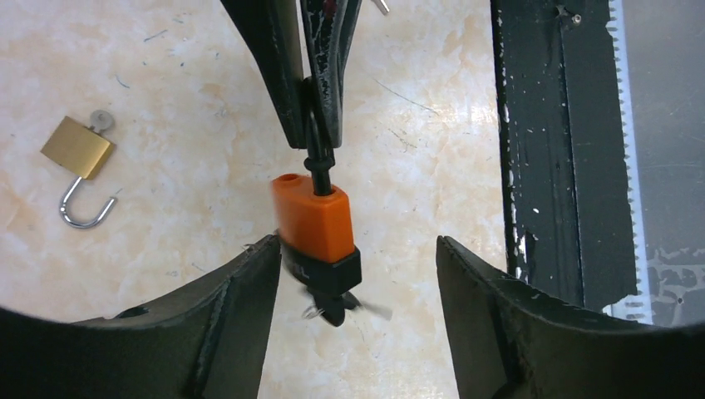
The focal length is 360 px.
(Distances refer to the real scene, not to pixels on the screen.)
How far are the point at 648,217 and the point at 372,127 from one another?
0.281 metres

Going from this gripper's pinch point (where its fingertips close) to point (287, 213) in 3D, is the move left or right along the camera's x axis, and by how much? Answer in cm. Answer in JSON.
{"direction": "left", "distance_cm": 2.9}

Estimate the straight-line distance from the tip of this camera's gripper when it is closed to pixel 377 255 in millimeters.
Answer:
191

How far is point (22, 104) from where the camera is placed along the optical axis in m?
0.332

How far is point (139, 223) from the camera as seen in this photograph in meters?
0.328

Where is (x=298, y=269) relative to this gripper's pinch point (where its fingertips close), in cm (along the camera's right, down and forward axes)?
(-2.5, 1.0, 0.1)

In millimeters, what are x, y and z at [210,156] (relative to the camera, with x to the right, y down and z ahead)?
(-139, -40, 336)

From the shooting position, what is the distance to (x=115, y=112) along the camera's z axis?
336mm

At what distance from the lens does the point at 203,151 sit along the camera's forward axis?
33.6 centimetres

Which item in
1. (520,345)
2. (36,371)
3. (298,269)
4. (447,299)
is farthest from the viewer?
(298,269)

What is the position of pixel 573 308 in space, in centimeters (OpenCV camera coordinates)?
(4.8, 2.5, 8.0)

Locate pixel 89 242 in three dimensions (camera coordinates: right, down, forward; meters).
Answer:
(-0.246, 0.039, 0.325)

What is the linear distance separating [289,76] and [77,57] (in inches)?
13.73

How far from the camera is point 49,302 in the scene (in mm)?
319

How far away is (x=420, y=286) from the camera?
0.336 metres

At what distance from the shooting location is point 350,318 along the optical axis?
13.01 inches

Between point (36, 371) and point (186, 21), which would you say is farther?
point (186, 21)

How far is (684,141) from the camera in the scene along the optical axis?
0.354 meters

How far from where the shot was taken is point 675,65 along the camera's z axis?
0.360 metres

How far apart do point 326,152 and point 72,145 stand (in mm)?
303

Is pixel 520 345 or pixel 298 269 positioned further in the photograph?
pixel 298 269

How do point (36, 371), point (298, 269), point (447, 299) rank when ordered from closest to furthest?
1. point (36, 371)
2. point (447, 299)
3. point (298, 269)

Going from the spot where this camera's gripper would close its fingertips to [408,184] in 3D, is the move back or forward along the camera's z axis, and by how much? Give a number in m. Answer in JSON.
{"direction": "forward", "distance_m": 0.194}

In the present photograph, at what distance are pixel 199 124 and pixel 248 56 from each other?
8.1 centimetres

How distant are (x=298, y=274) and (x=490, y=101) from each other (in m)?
0.285

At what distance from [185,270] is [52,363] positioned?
312 millimetres

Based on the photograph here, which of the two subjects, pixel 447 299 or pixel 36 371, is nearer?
pixel 36 371
